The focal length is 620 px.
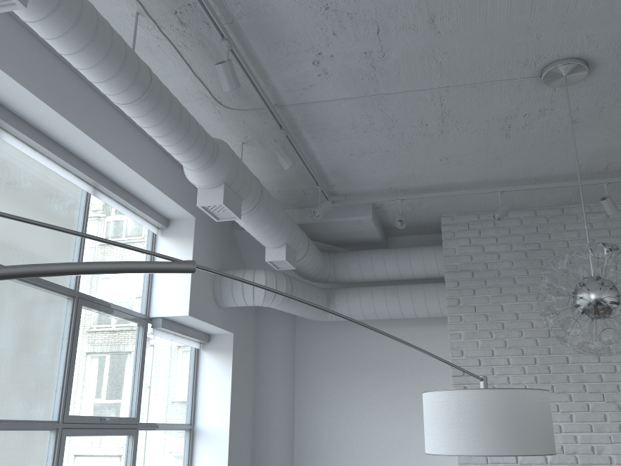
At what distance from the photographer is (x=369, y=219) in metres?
5.41

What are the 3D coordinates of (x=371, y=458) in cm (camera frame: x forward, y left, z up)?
(580, -57, -209)

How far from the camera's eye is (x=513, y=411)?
76.7 inches

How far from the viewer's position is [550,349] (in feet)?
16.9

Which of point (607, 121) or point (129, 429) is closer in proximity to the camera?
point (607, 121)

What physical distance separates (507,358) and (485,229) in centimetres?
115

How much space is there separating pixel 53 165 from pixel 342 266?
2935mm

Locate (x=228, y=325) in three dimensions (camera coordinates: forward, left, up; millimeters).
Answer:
(5431, 710, -799)

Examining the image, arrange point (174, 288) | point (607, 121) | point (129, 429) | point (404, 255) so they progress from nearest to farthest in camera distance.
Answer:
point (607, 121) → point (129, 429) → point (174, 288) → point (404, 255)

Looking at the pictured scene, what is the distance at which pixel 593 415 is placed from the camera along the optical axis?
16.1ft

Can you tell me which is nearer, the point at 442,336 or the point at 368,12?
the point at 368,12

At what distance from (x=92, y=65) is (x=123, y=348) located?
3372cm

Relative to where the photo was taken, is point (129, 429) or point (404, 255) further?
point (404, 255)

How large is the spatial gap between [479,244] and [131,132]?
316 cm

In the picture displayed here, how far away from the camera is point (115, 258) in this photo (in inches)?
1439

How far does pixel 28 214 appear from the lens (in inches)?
837

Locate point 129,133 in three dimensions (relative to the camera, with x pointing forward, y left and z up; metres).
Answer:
(4.01, 1.16, 0.64)

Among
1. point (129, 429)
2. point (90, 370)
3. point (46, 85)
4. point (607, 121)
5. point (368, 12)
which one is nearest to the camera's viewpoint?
point (368, 12)

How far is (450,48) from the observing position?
3207 mm

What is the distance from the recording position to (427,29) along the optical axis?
3.06 meters

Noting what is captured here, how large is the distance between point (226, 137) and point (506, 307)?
111 inches

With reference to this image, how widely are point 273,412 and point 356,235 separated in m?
1.84

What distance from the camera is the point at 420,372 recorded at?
591 centimetres
